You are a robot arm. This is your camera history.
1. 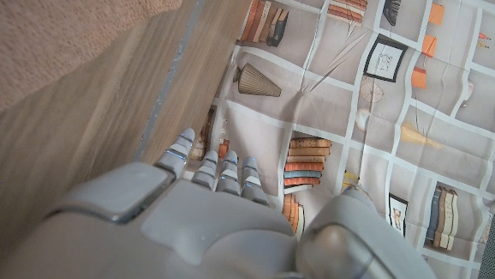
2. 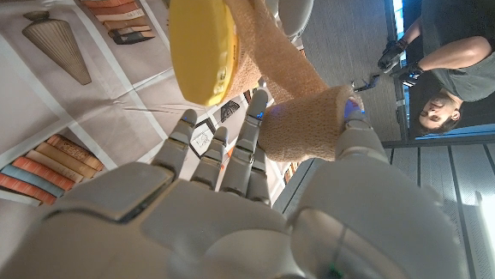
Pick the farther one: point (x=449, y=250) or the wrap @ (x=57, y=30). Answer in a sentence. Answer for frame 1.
Of point (x=449, y=250) and the wrap @ (x=57, y=30), the one with the larger depth is point (x=449, y=250).

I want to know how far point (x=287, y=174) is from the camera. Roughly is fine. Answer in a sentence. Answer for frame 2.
Point (x=287, y=174) sits 38 inches from the camera.

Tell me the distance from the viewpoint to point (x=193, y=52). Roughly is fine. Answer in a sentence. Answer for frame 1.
Measured from the camera, point (x=193, y=52) is 11 inches away.

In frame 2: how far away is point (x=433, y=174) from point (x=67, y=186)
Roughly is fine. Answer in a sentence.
The direct distance between point (x=67, y=186) and point (x=433, y=174) works out to 83 inches.

